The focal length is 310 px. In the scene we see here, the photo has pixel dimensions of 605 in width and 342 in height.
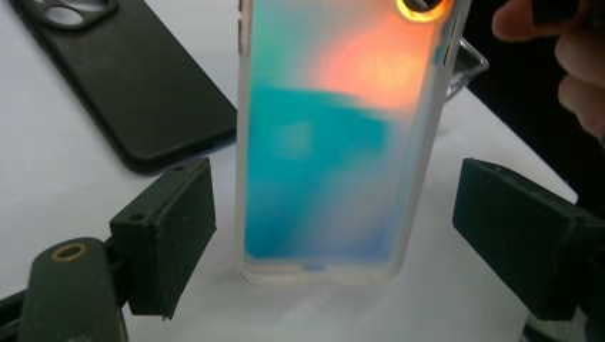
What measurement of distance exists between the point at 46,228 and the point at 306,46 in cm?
13.2

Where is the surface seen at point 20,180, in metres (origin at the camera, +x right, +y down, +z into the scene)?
(-0.126, 0.004, 0.138)

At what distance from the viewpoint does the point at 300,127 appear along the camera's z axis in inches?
4.44

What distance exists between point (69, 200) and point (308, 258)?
0.371ft

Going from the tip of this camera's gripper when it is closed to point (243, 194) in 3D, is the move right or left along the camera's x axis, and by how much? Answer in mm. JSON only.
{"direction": "left", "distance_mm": 33}

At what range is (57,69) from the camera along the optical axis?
0.174 m

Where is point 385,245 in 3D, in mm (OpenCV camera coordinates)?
(37, 33, 138)

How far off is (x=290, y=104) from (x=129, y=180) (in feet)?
0.335

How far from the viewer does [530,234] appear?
0.071 meters

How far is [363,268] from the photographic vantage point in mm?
141

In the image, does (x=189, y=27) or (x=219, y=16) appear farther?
(x=219, y=16)

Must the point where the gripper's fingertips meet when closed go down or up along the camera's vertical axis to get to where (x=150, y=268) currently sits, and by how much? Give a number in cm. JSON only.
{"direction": "down", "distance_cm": 1.9}

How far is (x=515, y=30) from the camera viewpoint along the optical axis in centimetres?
13.4

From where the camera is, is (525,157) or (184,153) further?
(525,157)

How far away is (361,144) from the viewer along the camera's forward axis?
4.70 inches

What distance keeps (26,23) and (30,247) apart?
13.8cm

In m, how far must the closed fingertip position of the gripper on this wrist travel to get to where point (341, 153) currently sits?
0.013

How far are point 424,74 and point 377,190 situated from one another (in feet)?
0.156

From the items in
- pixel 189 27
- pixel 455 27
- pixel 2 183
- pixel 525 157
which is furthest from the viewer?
pixel 525 157

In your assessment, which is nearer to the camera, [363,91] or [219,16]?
[363,91]

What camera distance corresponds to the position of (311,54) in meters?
0.105

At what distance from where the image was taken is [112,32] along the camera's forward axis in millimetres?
196

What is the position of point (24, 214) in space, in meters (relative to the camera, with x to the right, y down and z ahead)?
(-0.118, 0.018, 0.131)

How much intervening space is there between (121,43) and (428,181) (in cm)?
25.3

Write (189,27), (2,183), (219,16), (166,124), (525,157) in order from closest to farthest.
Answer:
1. (2,183)
2. (166,124)
3. (189,27)
4. (219,16)
5. (525,157)

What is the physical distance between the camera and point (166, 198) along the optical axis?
0.072 metres

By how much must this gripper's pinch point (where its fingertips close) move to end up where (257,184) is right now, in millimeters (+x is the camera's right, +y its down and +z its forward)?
(-27, 3, 7)
